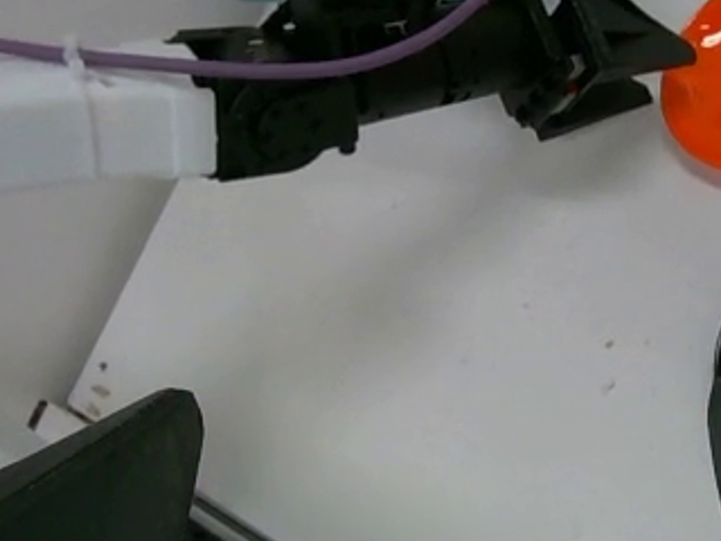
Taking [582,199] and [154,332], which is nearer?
[582,199]

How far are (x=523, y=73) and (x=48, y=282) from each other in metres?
0.55

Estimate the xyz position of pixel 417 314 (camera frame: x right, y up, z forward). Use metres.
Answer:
(0.042, -0.031, 0.631)

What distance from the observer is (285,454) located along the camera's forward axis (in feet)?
2.17

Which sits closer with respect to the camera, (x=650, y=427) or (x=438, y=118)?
(x=650, y=427)

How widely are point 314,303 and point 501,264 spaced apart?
17.1 cm

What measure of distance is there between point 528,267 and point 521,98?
11.7 centimetres

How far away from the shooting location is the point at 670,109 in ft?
1.79

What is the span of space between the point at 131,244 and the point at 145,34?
205 millimetres

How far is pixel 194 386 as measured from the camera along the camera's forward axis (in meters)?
0.76

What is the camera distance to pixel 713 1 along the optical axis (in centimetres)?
54.8

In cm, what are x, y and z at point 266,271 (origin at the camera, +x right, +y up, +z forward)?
(-7.5, -0.1, 76.0)

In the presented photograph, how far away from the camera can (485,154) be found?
0.65 metres

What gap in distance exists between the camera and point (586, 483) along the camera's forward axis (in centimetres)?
49.6

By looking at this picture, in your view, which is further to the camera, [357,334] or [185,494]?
[357,334]

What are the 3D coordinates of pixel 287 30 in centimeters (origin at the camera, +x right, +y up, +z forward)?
(-3.7, 12.5, 47.5)

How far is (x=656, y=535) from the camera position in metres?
0.46

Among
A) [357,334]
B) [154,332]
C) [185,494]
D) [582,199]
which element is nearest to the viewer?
[185,494]

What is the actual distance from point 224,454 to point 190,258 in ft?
0.68

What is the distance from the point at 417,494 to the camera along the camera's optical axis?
0.57m

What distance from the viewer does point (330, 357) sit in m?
0.67

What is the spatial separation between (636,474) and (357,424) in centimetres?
21.5

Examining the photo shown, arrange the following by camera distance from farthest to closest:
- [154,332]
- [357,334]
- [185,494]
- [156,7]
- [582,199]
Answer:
[156,7], [154,332], [357,334], [582,199], [185,494]
